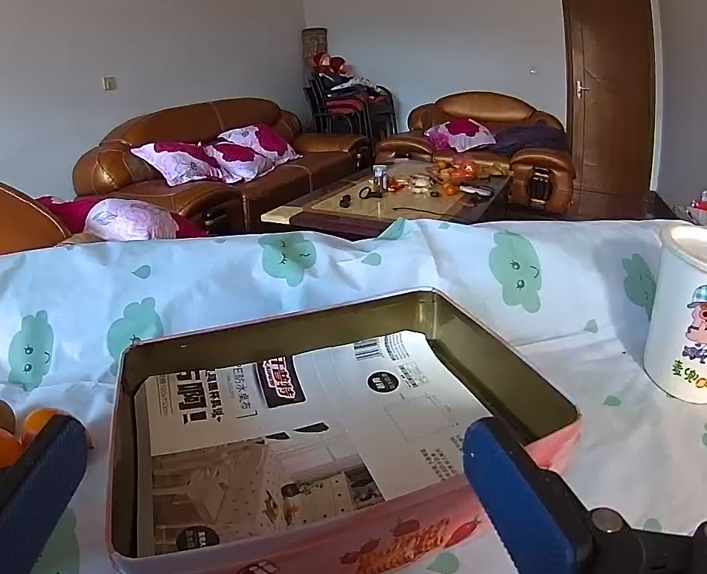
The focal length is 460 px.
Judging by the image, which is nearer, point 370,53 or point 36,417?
point 36,417

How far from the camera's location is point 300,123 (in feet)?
12.612

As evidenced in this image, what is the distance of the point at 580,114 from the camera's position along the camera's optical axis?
12.066 feet

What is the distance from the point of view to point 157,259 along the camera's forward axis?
0.320 metres

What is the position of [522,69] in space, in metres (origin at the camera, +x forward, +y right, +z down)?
(3.693, 1.631, -1.969)

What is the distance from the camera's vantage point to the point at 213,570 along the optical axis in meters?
0.125

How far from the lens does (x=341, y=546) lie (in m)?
0.141

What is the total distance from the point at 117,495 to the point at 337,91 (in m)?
4.214

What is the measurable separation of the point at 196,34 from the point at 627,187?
4.006 meters

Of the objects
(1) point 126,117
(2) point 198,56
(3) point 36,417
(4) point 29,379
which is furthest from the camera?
(2) point 198,56

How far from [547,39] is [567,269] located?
4.218 m

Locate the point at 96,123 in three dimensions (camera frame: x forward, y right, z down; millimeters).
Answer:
(2358, -1542, -1025)

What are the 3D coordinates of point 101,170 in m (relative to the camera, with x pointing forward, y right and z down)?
(2.181, -1.363, -0.654)

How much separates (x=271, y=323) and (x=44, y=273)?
0.207m

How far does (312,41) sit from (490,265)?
4662 mm

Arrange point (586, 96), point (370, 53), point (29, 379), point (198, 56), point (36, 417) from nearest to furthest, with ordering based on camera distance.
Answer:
1. point (36, 417)
2. point (29, 379)
3. point (198, 56)
4. point (586, 96)
5. point (370, 53)

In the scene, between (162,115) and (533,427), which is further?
(162,115)

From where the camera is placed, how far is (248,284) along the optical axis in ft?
1.034

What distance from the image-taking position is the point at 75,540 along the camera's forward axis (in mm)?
158

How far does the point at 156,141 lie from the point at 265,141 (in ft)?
2.568

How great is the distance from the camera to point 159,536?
0.169 m

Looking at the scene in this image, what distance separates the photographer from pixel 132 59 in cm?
249.2
